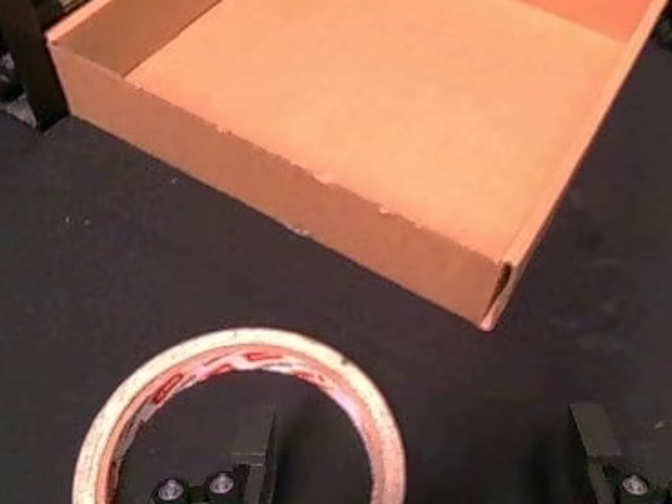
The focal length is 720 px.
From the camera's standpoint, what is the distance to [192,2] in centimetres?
33.6

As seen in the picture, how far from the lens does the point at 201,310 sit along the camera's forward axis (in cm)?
25.3

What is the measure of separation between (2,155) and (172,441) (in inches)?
5.67

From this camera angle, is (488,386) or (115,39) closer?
(488,386)

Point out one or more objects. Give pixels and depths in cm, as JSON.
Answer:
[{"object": "white tape", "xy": [383, 448], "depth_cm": 21.8}]

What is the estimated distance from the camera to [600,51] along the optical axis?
34.2 centimetres

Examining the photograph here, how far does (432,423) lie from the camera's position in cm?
22.9

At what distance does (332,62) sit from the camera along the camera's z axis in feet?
1.082

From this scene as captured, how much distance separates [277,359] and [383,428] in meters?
0.042

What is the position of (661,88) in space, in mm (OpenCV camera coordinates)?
(157, -79, 329)

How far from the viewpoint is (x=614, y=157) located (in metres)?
0.301

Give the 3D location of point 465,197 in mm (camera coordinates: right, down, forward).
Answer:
(52, -22, 284)

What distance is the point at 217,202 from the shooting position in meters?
0.281

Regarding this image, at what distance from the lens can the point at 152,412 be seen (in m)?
0.231

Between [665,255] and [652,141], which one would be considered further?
[652,141]

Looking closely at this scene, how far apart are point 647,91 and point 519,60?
0.205ft

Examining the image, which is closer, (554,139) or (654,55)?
(554,139)

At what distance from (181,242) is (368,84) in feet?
0.376
